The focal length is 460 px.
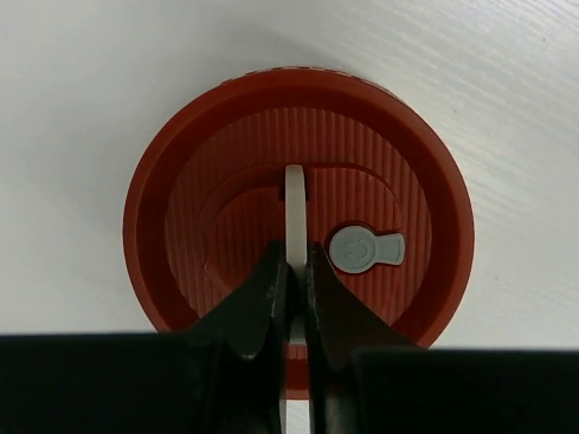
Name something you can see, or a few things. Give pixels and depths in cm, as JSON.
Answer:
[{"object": "red tin", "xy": [192, 218], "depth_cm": 15.6}]

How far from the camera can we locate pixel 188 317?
0.159m

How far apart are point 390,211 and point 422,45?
0.260 feet

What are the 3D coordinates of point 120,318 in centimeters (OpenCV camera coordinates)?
(-8.3, 5.0, 23.0)

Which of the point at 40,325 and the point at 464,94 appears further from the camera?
the point at 40,325

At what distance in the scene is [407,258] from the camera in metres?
0.151

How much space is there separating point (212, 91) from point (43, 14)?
0.330 feet

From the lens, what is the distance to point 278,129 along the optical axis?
147 mm

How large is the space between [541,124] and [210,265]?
147 mm

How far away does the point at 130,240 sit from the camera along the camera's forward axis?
0.497 ft

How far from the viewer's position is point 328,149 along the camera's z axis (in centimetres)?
14.7

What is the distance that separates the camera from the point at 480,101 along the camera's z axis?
0.189 metres

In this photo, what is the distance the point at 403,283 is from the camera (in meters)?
0.153

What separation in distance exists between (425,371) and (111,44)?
19.6cm

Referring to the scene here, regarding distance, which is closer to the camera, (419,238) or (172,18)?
(419,238)

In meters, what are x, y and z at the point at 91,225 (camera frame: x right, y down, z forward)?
(-0.092, 0.004, 0.216)

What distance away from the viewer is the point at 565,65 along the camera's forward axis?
182 mm

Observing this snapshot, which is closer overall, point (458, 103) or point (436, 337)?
point (436, 337)
